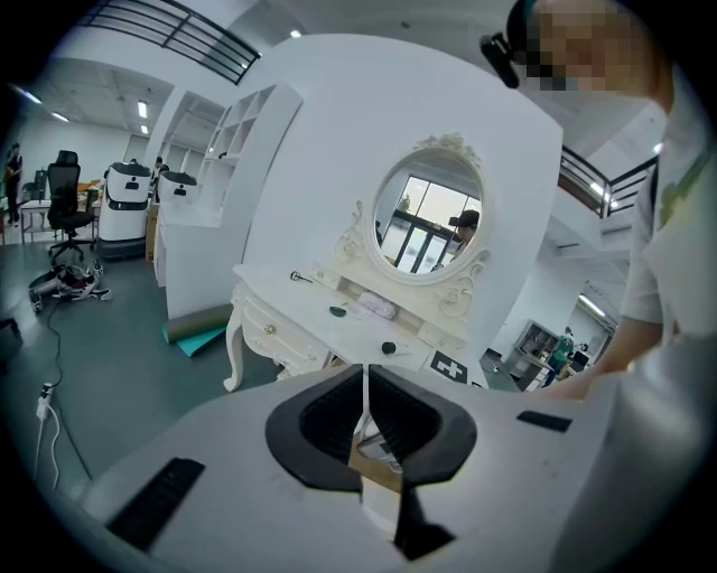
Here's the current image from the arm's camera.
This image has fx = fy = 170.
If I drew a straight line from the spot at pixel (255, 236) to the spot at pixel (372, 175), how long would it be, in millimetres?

949 millimetres

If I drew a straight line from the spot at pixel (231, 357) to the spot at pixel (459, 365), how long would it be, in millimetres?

935 millimetres

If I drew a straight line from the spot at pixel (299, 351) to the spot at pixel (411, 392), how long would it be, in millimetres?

464 millimetres

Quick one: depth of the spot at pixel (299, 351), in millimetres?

460 millimetres

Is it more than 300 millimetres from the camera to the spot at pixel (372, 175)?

yep

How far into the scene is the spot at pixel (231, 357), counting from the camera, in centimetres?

66.8 centimetres

